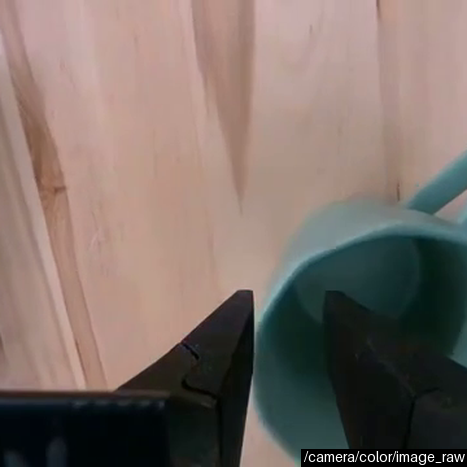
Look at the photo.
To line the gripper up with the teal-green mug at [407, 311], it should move 2.6 in to the right and 2.0 in down.
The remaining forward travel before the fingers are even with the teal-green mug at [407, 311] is 3.5 in.
